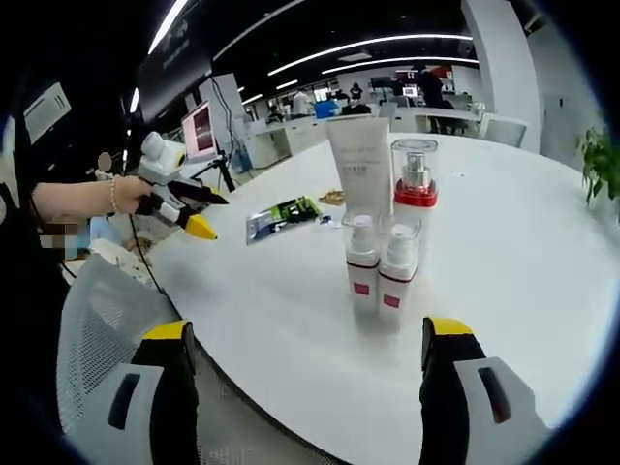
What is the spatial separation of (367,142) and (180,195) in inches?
12.87

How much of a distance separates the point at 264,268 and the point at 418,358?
0.832 feet

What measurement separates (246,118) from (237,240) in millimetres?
4321

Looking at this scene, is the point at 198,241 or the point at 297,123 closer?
the point at 198,241

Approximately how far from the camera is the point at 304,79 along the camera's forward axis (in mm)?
4350

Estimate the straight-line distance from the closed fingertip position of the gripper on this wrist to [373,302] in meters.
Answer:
0.078

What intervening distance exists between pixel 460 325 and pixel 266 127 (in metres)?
3.976

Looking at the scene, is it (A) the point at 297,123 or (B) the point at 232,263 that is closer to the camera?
(B) the point at 232,263

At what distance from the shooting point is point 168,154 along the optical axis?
0.814 feet

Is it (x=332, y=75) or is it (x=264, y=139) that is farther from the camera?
(x=332, y=75)

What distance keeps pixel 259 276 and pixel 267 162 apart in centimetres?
374.2

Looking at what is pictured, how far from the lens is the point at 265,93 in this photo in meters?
4.518

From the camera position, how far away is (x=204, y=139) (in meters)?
0.694

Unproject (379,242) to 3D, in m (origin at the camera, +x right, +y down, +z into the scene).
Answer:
(0.053, 0.007, 0.145)

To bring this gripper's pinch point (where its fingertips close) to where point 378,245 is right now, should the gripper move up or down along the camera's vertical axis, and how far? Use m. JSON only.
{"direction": "up", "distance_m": 0.045}

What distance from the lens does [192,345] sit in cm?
8.4

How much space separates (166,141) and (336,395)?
0.404 m

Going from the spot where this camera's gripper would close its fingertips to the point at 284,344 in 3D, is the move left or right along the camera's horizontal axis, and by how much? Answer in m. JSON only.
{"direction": "left", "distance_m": 0.037}

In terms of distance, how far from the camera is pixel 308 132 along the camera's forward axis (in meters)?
2.631

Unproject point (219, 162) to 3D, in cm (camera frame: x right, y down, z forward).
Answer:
(-34.1, -27.4, 71.3)

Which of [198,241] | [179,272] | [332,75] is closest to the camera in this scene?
[179,272]

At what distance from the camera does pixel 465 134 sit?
209.4 centimetres

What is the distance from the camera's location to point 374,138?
153 mm

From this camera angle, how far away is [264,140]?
3.526 m

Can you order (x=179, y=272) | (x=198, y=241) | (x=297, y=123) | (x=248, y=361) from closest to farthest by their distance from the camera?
(x=248, y=361), (x=179, y=272), (x=198, y=241), (x=297, y=123)

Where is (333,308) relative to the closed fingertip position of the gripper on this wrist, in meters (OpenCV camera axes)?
(0.020, 0.035, 0.103)

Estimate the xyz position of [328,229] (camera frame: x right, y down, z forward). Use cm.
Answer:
(3.9, -0.6, 36.8)
